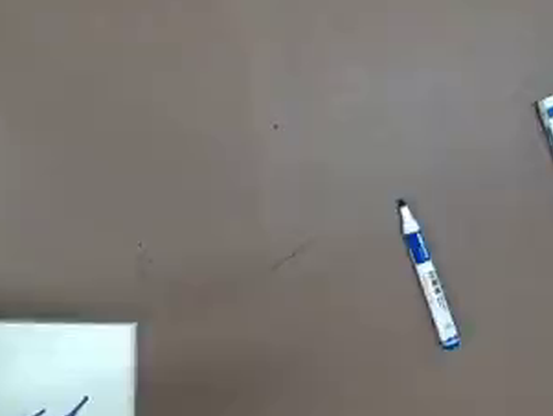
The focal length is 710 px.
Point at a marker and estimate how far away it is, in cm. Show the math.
Position in the image: (412, 234)
Endpoints: (402, 200), (453, 348)
Span in the image = sqrt((453 - 402)^2 + (348 - 200)^2) = 157 px
Actual span: about 13.5 cm
Distance from the camera = focal length * actual span / span in the image = 710 * 13.5 / 157 = 61.1 cm
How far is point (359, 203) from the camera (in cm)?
62.5
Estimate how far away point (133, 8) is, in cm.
61.9
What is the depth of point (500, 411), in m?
0.629
